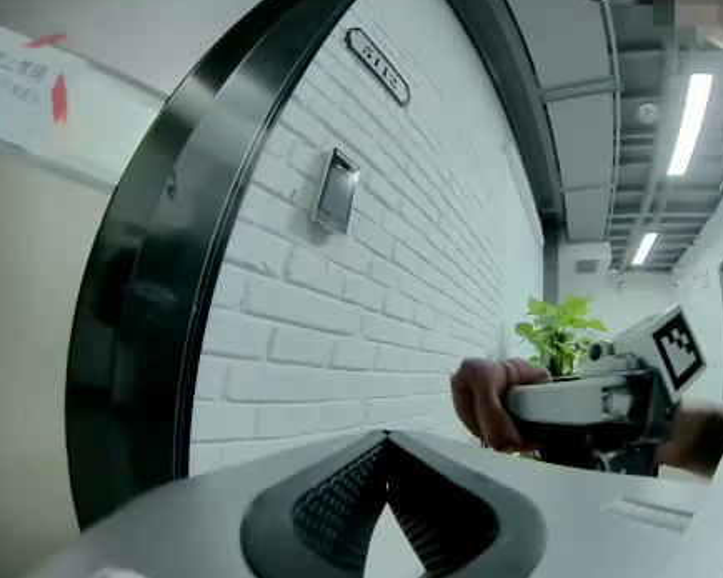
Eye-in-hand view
Euclidean the point at 568,372–the point at 598,145 (cm): 215.9
depth of the point at 568,372 (cm): 113.9
direct distance the point at 194,112–the point at 199,135 (cm): 3.4
